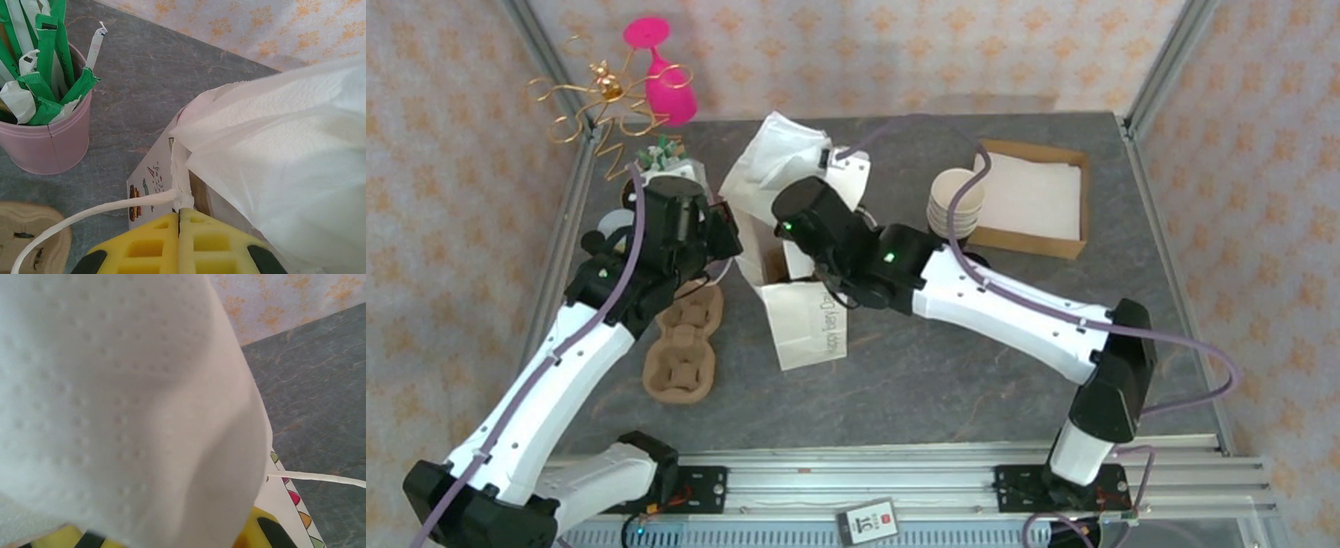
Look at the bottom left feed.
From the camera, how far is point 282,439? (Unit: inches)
Around 15 inches.
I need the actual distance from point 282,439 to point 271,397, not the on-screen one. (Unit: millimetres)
Around 93 millimetres.
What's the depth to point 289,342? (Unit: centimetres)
Around 50 centimetres.
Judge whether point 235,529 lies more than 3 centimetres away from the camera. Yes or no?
Yes.
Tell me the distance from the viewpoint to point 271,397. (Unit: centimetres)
Around 44 centimetres.
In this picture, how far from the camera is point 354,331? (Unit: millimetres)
Around 432 millimetres.
